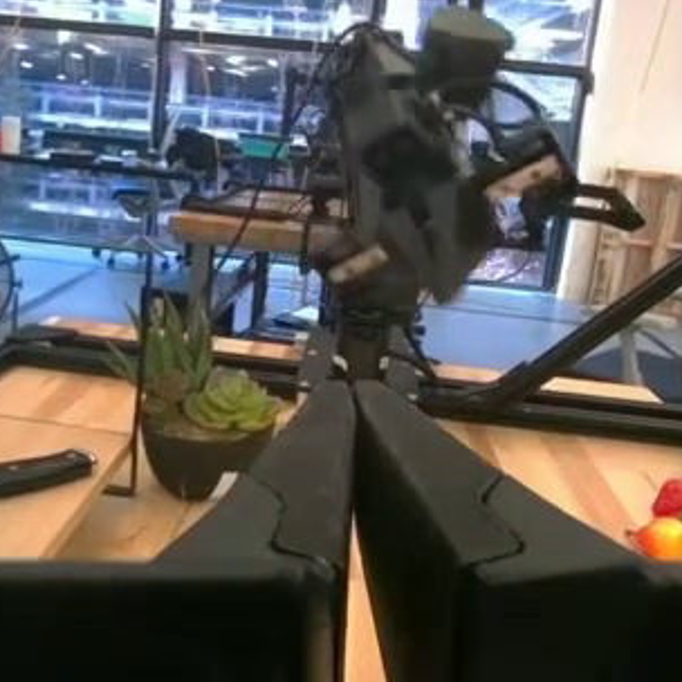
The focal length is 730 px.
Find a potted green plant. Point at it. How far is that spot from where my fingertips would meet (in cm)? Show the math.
Where the fingertips would meet: at (361, 412), depth: about 11.0 cm
Potted green plant: at (207, 431), depth: about 51.2 cm
Ahead = object depth - fingertip depth = 51.2 - 11.0 = 40.2 cm
Right of the fingertips: about -7.1 cm
Down from the fingertips: about 8.4 cm
Straight-line distance = sqrt(ahead^2 + right^2 + down^2) = sqrt(40.2^2 + (-7.1)^2 + 8.4^2) = 41.7 cm
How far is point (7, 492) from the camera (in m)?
0.419
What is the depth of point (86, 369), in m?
0.759
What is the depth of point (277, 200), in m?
2.393
